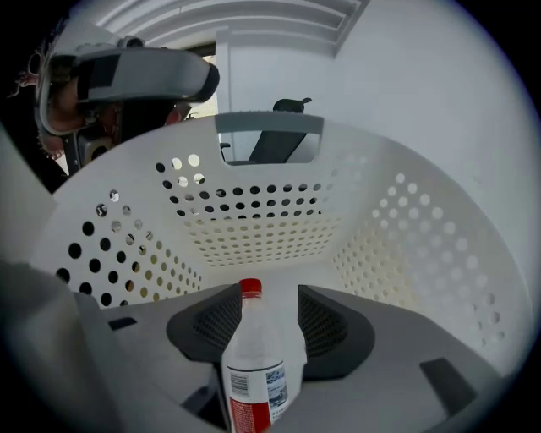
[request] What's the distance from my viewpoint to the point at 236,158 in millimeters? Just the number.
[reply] 1288
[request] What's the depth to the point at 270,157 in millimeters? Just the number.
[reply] 916
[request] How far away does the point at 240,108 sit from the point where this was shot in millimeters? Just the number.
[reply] 923
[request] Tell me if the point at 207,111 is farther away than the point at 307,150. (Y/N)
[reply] N
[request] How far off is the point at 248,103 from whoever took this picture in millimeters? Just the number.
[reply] 897
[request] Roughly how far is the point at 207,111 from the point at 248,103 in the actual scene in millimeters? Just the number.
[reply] 361
